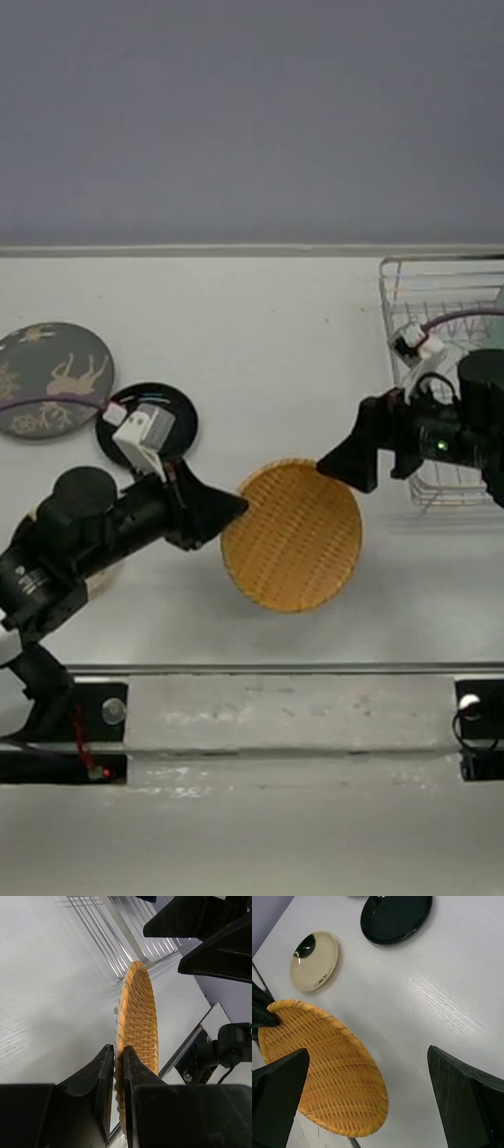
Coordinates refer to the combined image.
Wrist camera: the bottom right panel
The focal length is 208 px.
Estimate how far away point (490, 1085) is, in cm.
7.9
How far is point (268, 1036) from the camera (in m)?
0.237
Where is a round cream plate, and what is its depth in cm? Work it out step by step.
Position in the image: (314, 960)
Endpoints: (297, 989), (330, 934)
Size in pixels = sqrt((330 - 297)^2 + (989 - 934)^2) = 64 px
Real size: about 15.0 cm
Depth = focal length * real size / size in pixels = 208 * 15.0 / 64 = 48.8 cm
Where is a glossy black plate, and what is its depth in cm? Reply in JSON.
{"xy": [397, 914], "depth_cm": 40.3}
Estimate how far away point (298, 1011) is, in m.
0.200
